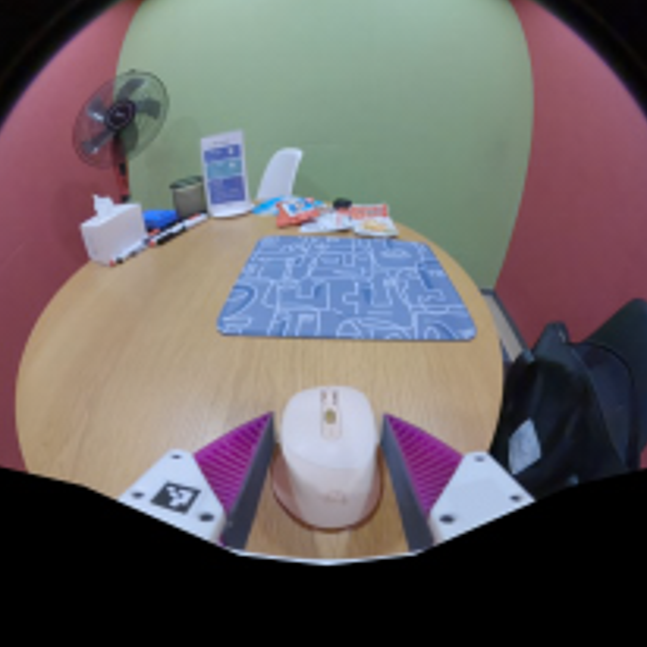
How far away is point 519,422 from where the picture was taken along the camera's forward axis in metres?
0.338

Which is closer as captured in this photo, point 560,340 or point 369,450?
point 369,450

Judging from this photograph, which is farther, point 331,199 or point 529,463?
point 331,199

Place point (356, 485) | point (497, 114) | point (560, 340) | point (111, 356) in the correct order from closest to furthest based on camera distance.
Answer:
1. point (356, 485)
2. point (111, 356)
3. point (560, 340)
4. point (497, 114)

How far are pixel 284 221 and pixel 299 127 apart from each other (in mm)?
906

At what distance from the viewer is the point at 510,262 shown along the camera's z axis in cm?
137.3

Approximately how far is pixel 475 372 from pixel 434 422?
0.080m

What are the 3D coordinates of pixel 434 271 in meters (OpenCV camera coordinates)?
(0.169, -0.078, 0.388)

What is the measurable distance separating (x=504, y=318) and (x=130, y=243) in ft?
5.990

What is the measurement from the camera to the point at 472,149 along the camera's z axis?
1039mm

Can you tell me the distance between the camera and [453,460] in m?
0.100

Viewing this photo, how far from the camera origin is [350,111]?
0.988 meters

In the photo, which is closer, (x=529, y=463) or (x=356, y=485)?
(x=356, y=485)

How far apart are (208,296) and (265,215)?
31.7 cm

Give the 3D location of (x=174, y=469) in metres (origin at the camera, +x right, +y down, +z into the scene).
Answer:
(-0.060, 0.059, 0.087)

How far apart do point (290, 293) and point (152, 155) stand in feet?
4.867

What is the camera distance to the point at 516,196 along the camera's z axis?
1.162m

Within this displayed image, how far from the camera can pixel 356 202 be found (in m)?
1.309

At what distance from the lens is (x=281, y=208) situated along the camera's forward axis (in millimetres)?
530

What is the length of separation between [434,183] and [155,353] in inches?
56.06

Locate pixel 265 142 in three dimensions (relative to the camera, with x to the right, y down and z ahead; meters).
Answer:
(-0.286, -0.873, 1.103)

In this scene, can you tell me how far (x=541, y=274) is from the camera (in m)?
1.076

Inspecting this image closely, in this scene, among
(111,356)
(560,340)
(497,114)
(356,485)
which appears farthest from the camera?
(497,114)
